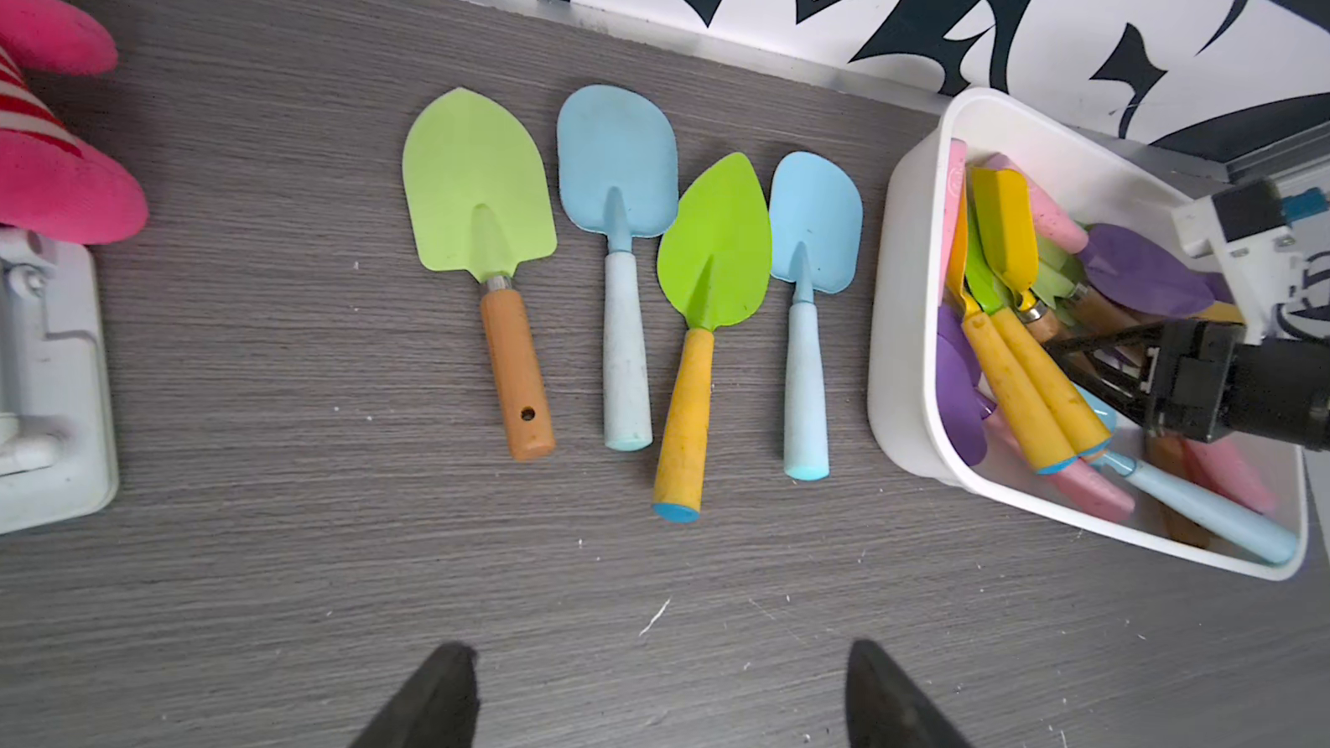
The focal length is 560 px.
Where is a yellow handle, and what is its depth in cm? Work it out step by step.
Position in the image: (678, 481)
Edges: (674, 520), (697, 329)
Size in pixels = √((697 − 674)² + (520 − 329)²) = 192 px
Actual size ≈ 10.3 cm
Distance = focal length × actual size ÷ size in pixels = 560 × 10.3 ÷ 192 = 30.0 cm
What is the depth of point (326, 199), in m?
0.287
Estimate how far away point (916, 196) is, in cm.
35.1
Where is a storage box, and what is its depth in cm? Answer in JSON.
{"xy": [1098, 184], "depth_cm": 43.0}
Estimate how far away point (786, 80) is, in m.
0.408
